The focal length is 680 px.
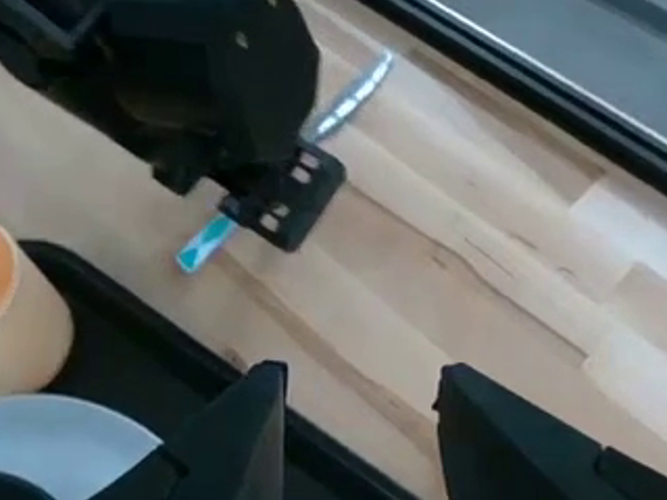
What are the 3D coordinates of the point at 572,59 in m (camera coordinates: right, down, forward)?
(0.570, -0.455, 1.665)

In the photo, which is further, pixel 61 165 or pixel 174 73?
pixel 61 165

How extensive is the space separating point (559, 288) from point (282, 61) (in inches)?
9.69

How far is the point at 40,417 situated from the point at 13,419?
16 millimetres

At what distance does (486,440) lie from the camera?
0.085 m

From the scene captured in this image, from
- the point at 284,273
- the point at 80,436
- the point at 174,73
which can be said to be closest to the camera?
the point at 174,73

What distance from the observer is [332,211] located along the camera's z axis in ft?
1.511

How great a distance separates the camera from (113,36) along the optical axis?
10.00 inches

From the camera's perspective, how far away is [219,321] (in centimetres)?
42.2

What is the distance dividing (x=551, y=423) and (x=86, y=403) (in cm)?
33.1

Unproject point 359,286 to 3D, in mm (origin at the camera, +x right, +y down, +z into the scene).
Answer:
(16, 23, 431)

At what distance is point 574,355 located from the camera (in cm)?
40.2

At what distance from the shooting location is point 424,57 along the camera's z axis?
52.6cm

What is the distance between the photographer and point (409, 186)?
467mm

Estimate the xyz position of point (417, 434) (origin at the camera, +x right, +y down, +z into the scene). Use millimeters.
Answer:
(48, 105, 382)

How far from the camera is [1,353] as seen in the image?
13.85 inches

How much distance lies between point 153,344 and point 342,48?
0.274 meters

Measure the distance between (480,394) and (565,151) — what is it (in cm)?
41.7

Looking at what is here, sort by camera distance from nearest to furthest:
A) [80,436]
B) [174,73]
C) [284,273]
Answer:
[174,73] < [80,436] < [284,273]

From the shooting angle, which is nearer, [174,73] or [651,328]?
[174,73]

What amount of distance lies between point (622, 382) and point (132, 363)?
0.950 feet

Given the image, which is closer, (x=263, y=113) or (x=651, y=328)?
(x=263, y=113)

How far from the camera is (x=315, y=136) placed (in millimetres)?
490
